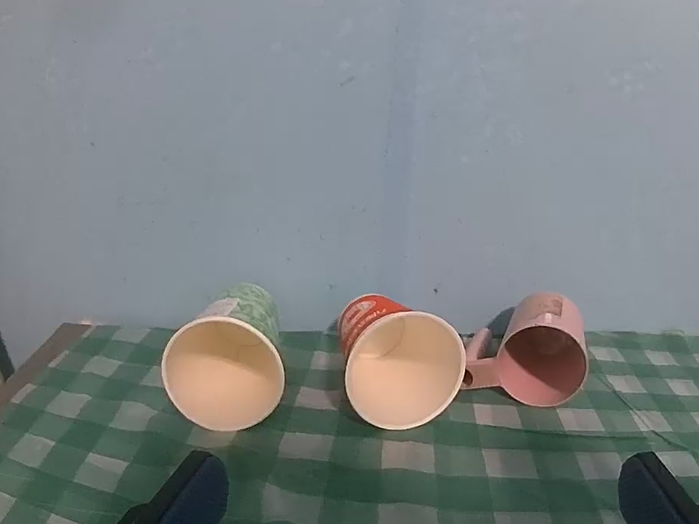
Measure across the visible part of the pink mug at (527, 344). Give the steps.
True size ≈ 9.8 cm
Edges: (523, 402), (532, 293)
Size in pixels = √((532 − 523)² + (402 − 293)²) = 109 px
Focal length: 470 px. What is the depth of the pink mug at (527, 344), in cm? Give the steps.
Distance = focal length × true size / size in pixels = 470 × 9.8 / 109 = 42.3 cm
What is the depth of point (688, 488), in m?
0.290
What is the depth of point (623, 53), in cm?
37.4
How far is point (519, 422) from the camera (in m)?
0.357
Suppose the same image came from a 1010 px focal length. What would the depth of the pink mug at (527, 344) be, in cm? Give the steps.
Distance = focal length × true size / size in pixels = 1010 × 9.8 / 109 = 90.8 cm
